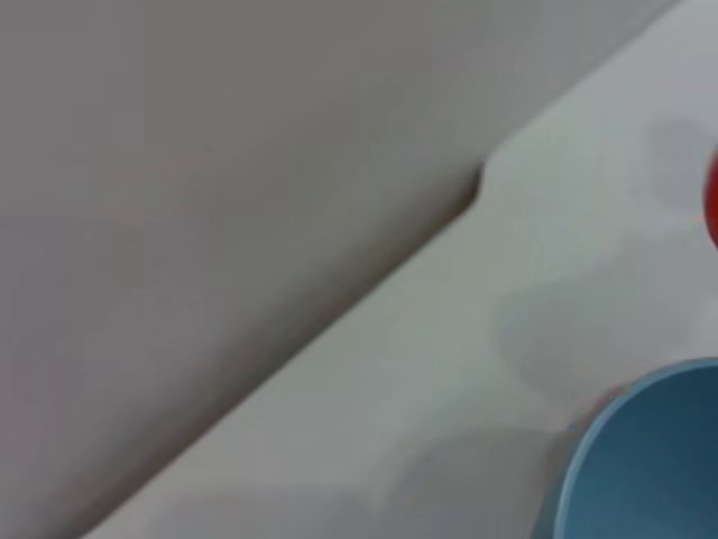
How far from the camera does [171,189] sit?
29.1 centimetres

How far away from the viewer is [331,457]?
0.36 m

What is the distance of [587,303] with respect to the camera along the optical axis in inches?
16.39

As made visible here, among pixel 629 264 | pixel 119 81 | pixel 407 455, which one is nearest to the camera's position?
pixel 119 81

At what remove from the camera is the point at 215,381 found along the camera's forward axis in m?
0.40

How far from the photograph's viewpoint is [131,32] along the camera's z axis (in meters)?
0.24

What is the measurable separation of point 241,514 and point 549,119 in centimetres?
36.9

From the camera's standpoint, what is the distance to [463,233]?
0.46 metres

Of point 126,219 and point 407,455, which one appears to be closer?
point 126,219

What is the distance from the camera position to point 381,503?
0.34 meters

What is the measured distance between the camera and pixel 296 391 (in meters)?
0.39

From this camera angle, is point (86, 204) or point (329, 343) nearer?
point (86, 204)

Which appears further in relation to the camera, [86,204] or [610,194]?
[610,194]

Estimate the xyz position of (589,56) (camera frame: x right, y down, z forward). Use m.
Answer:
(0.188, -0.171, 0.546)

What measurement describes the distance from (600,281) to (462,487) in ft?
0.54

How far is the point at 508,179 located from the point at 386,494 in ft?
0.82

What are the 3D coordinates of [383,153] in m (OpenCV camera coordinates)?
(0.018, -0.069, 0.398)

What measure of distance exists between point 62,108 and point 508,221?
0.31 metres

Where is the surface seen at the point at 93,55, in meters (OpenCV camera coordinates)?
(-0.087, -0.073, 0.232)

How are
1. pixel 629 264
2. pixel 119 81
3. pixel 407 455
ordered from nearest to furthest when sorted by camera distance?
pixel 119 81, pixel 407 455, pixel 629 264

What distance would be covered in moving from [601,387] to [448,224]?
18.3 cm

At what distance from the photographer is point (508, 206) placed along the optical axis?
47.4cm

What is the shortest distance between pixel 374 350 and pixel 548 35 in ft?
0.82
